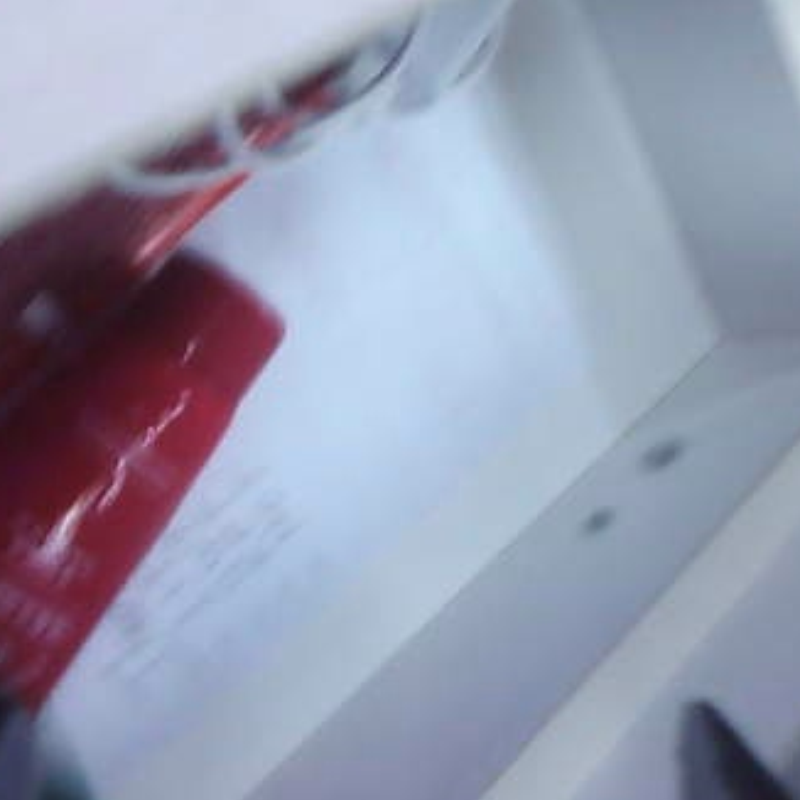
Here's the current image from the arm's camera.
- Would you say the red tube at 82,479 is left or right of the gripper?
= left
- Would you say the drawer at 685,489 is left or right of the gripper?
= right
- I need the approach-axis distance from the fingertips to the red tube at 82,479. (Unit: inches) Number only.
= 4.4
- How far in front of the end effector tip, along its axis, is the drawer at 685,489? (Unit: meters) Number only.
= 0.183
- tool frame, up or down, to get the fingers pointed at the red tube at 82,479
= down
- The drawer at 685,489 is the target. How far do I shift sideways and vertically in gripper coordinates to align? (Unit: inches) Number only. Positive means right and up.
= (2.8, -5.0)
